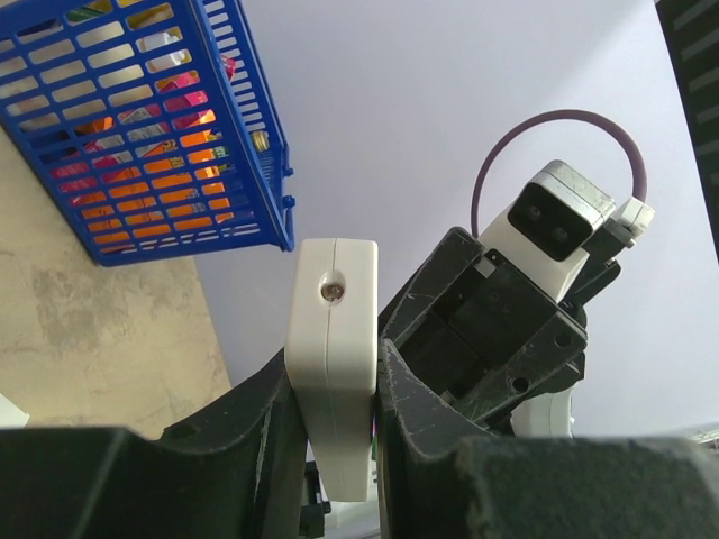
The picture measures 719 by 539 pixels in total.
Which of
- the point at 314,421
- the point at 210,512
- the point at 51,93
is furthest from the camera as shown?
the point at 51,93

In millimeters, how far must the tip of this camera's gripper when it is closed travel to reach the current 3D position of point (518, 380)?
121

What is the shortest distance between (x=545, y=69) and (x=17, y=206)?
808 millimetres

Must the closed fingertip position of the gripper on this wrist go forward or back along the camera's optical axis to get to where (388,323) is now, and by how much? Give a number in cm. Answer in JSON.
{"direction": "forward", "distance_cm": 8.3}

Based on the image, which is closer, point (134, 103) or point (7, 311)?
point (7, 311)

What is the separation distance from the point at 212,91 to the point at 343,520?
46.5cm

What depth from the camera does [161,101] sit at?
1.218 feet

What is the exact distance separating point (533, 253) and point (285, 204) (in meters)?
0.372

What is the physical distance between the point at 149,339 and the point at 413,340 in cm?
41.0

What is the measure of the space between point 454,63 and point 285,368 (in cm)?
80.5

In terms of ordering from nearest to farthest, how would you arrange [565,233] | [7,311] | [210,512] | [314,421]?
[210,512]
[314,421]
[565,233]
[7,311]

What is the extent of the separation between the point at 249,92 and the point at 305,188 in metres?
0.180

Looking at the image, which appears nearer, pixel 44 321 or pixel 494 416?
pixel 494 416

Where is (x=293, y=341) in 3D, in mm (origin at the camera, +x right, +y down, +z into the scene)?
(-16, 15, 95)

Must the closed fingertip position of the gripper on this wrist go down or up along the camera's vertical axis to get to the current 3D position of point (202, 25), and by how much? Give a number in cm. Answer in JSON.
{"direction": "up", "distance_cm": 21.5}

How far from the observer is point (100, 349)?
0.429 meters

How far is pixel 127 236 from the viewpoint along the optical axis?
0.445 m

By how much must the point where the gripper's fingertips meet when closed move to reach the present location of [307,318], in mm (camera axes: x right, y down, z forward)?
(-5, -14, -51)

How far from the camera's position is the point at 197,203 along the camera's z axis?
439 millimetres

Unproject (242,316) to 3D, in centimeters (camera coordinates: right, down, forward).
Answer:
(-22.6, 7.8, 79.5)

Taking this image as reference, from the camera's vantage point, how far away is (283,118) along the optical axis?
783 mm

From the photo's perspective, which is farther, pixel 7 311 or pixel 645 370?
pixel 645 370

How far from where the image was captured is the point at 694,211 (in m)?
0.793

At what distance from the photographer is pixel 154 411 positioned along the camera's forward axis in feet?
1.630

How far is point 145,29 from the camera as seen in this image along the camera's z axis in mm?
340

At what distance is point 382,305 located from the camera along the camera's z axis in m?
0.801

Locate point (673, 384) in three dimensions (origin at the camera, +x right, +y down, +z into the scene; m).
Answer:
(0.571, 0.208, 0.806)
